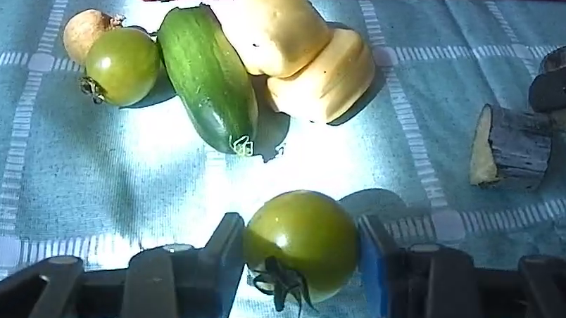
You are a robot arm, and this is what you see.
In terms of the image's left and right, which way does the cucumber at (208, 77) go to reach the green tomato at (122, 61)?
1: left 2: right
1
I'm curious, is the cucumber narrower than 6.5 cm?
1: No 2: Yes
2
